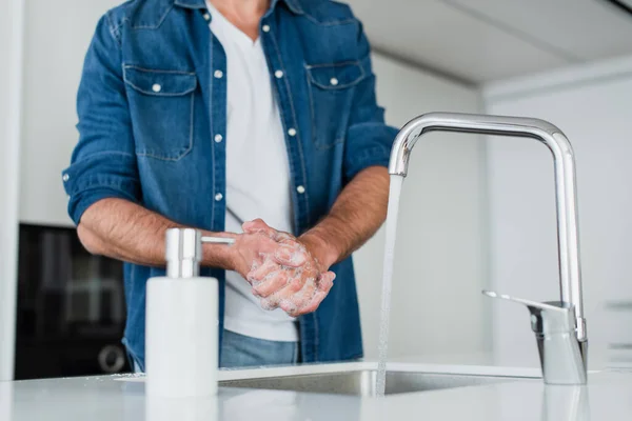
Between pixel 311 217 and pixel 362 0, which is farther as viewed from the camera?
pixel 362 0

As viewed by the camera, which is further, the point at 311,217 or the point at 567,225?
the point at 311,217

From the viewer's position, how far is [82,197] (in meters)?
1.27

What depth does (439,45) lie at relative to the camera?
310 centimetres

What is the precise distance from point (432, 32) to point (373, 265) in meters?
0.86

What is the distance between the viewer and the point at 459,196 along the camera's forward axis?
352 cm

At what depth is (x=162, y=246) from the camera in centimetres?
119

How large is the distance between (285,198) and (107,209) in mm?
310

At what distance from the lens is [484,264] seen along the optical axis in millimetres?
3637

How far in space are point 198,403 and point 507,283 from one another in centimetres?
311

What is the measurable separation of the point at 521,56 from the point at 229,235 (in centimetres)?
251

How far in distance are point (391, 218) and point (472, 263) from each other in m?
2.74

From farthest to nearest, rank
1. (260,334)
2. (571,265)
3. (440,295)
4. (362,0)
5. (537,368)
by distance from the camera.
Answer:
(440,295)
(362,0)
(260,334)
(537,368)
(571,265)

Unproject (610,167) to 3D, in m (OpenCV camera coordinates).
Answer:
(1.22, -0.18, 3.40)

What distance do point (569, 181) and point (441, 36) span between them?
2.18 m

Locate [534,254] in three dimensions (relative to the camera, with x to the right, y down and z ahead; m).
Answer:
(0.96, 0.19, 3.59)

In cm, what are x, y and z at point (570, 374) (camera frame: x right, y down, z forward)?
(26, 17, 85)

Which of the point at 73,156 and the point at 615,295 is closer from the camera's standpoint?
the point at 73,156

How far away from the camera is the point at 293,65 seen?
1.46m

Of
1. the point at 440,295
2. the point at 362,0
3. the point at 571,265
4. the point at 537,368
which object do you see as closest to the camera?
the point at 571,265

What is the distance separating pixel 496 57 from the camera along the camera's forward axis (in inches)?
130

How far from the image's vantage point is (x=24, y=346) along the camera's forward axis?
6.25ft

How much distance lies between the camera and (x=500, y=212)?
12.0ft
